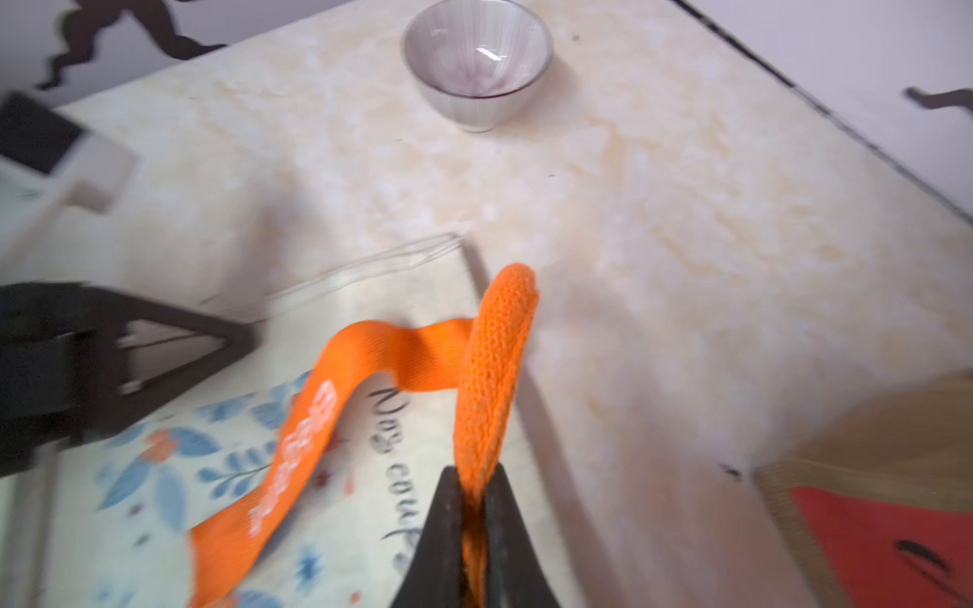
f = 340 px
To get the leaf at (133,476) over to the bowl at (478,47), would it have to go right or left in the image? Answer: right
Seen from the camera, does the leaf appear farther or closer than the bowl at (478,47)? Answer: closer
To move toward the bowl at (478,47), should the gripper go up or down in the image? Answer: up
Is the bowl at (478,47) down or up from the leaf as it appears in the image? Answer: up
